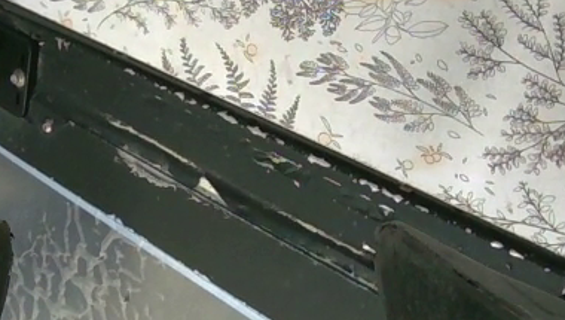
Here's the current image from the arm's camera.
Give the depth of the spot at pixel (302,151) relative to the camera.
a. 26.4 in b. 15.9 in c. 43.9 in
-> b. 15.9 in
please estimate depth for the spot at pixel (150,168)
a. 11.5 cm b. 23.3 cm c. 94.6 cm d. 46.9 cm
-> d. 46.9 cm
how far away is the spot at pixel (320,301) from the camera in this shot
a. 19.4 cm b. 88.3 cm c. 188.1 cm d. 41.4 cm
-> d. 41.4 cm
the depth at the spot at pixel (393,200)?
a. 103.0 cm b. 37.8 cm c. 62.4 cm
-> b. 37.8 cm
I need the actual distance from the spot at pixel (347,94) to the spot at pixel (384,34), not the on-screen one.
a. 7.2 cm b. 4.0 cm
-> b. 4.0 cm
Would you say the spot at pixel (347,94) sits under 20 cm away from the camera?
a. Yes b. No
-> b. No
